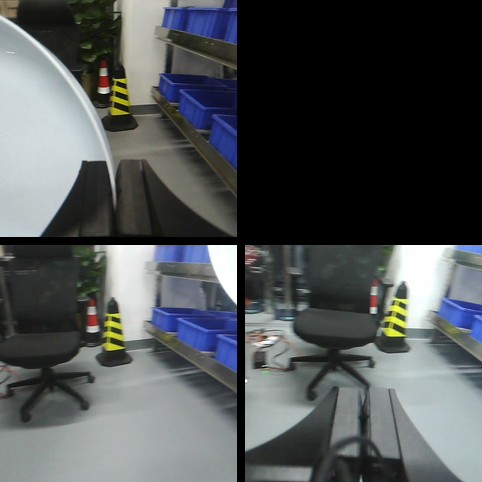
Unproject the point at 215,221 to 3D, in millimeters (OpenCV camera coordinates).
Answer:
(520, 552, 1351)

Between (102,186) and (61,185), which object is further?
(61,185)

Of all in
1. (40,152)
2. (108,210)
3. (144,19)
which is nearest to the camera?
(108,210)

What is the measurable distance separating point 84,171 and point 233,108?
1.62m

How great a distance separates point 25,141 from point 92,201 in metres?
0.08

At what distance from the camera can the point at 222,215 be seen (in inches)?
54.82

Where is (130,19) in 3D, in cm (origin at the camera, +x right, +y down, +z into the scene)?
(11.4, -93.4, 226.8)

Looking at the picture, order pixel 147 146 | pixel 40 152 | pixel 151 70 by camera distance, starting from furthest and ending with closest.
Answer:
1. pixel 151 70
2. pixel 147 146
3. pixel 40 152

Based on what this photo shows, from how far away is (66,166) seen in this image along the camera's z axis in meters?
0.14

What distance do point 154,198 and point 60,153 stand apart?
0.07 m

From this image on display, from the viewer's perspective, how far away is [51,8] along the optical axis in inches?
64.86

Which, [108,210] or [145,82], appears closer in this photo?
[108,210]

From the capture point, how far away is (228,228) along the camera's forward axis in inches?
51.68

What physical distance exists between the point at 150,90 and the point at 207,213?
4.604 ft

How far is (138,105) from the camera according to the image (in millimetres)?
2625

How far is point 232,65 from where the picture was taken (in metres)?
1.11

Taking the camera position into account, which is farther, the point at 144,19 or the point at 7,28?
the point at 144,19

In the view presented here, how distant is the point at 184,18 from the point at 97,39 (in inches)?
46.21

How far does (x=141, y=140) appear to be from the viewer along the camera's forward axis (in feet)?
7.10

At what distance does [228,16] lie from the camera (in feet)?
4.49

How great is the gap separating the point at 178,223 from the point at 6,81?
11.6 centimetres

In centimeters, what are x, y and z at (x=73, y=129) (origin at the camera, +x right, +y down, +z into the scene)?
(-2.5, 0.6, 13.4)

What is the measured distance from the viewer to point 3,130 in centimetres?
14.5
